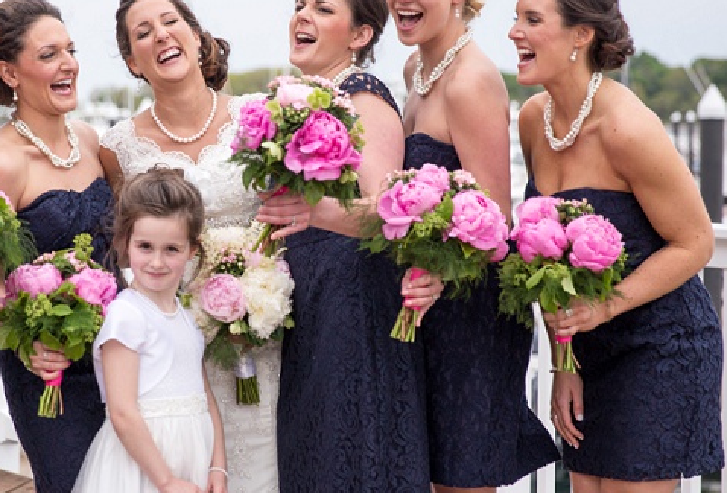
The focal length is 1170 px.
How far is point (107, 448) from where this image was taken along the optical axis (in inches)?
118

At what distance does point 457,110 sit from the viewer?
3.00 meters

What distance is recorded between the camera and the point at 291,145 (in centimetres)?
273

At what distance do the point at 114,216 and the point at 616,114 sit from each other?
133cm

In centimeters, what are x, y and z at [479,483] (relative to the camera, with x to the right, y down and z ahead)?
(30, 60, 303)

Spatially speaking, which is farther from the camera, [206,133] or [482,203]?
[206,133]

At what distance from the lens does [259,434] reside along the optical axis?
10.8ft

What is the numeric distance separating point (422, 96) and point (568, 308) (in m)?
0.73

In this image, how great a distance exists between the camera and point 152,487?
2960 mm

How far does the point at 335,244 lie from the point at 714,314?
98 centimetres

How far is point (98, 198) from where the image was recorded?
3.18 meters

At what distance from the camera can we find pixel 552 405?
3107 mm

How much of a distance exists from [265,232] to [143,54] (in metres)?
0.72

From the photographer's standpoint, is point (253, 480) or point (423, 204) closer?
point (423, 204)

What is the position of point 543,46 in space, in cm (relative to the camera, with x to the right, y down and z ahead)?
(44, -49, 292)

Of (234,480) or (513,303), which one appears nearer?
(513,303)

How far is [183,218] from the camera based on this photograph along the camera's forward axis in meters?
2.94

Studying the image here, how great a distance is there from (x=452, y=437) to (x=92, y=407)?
974 millimetres

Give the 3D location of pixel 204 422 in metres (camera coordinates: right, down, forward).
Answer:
(-0.42, 0.46, 3.07)

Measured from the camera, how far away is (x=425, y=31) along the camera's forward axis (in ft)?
10.1

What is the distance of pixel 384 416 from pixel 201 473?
502mm
